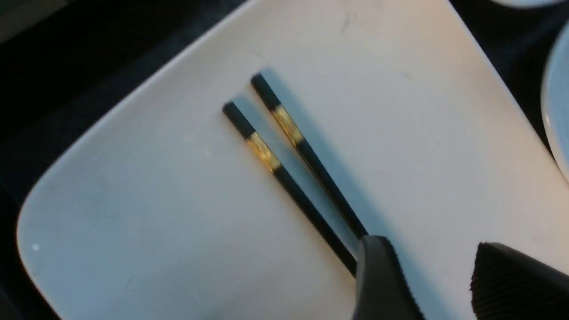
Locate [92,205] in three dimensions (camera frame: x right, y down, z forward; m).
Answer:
(-0.088, 0.018, 0.183)

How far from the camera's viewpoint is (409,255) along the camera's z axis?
0.210m

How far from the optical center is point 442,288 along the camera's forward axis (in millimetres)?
213

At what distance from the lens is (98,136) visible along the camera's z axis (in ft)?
0.589

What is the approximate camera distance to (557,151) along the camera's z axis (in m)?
0.203

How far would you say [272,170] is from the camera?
0.645 feet

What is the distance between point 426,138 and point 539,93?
6.8 centimetres

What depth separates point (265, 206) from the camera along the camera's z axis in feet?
0.650

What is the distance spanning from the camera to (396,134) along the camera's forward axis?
20.6cm

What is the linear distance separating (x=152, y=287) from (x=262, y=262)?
53 millimetres

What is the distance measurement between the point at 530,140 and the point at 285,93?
13.2 cm

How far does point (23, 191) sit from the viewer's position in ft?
0.601

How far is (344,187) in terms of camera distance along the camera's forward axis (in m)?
0.203

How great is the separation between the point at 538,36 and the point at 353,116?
11.1cm

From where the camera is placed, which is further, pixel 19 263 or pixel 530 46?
pixel 530 46

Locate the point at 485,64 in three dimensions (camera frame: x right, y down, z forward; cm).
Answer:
(10.1, -5.1, 20.5)

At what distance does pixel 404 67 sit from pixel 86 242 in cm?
17.4

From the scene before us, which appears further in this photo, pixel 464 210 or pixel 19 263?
pixel 464 210

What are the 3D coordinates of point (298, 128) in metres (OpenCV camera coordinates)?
(0.006, -0.018, 0.198)

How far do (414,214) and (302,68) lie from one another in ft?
0.310
